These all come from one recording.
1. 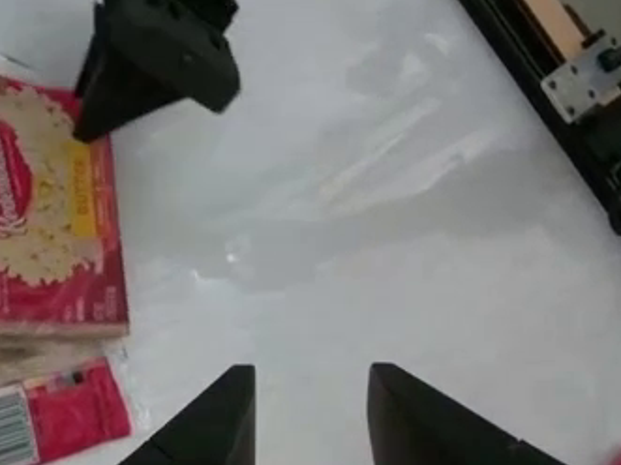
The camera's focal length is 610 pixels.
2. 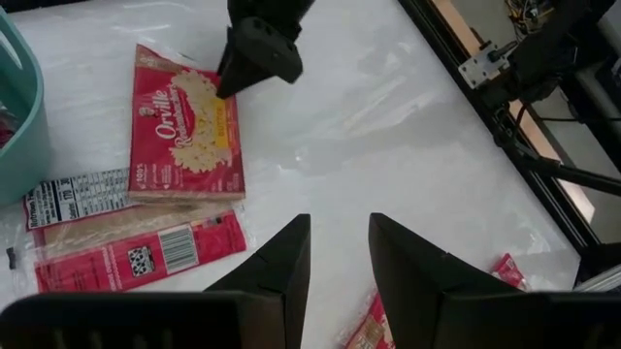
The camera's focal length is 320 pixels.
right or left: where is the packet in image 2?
left
